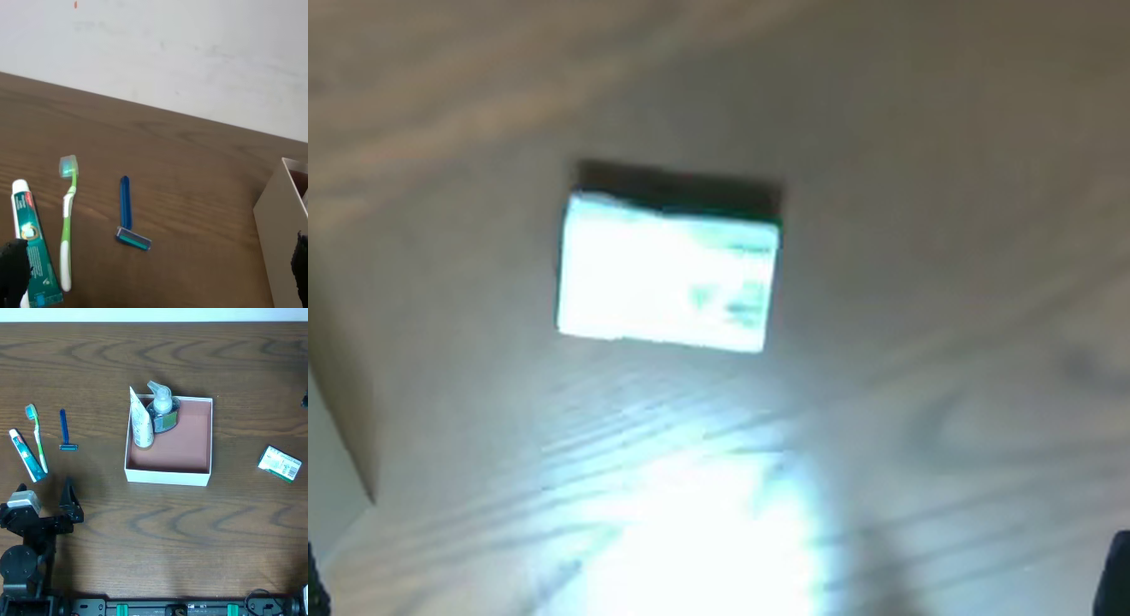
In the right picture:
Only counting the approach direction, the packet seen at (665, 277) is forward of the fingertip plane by 228 mm.
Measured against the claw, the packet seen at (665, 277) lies left.
